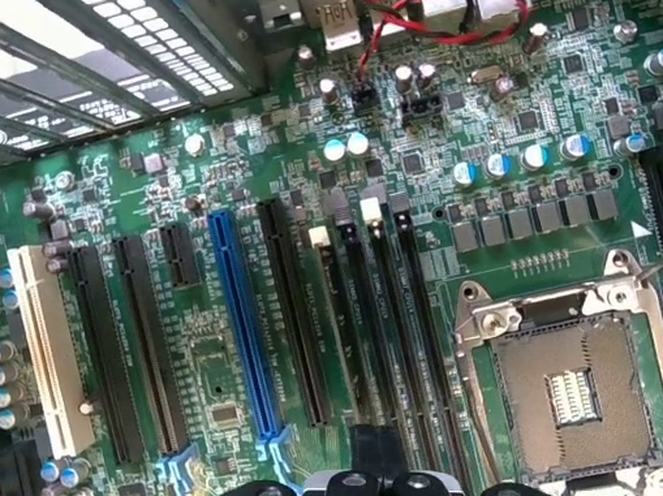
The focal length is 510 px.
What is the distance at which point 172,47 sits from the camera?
14.9 cm

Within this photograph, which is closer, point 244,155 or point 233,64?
point 233,64

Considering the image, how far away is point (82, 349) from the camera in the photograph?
0.216 meters

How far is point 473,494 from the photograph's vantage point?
197 mm

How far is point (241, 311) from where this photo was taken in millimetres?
198

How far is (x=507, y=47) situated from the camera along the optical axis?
0.195 metres

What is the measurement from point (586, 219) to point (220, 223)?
5.42 inches

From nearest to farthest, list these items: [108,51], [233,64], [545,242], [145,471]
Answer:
[108,51] < [233,64] < [545,242] < [145,471]

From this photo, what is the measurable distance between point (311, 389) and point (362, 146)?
0.312ft

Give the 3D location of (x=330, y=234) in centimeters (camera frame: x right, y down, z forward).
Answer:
(0.0, -0.5, 20.3)

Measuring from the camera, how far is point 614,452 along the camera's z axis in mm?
191

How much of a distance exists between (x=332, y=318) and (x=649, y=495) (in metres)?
0.134

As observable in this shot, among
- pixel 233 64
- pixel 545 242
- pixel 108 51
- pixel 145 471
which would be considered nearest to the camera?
pixel 108 51

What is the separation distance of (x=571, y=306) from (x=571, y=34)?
0.339 feet

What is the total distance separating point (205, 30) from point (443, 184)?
10.3cm

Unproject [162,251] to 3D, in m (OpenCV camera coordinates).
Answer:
(-0.070, 0.002, 0.212)

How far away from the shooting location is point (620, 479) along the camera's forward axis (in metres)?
0.191

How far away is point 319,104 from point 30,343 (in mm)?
149

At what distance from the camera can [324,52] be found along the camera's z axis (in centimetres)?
20.2

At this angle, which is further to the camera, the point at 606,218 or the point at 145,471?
the point at 145,471

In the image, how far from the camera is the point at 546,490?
194 mm

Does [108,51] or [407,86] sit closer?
[108,51]

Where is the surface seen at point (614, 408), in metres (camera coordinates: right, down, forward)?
(0.107, 0.060, 0.191)
